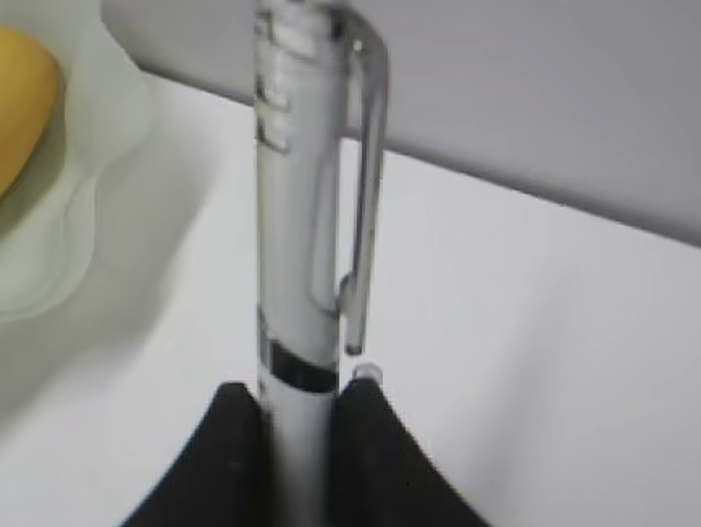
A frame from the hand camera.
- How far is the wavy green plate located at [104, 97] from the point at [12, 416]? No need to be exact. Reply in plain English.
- Just about 123 mm.
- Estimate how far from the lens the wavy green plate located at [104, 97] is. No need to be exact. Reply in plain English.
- Looks like 301 mm.
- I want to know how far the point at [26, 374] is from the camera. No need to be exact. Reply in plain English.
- 277 mm, roughly.
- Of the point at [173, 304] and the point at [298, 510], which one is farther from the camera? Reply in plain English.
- The point at [173, 304] is the farther one.
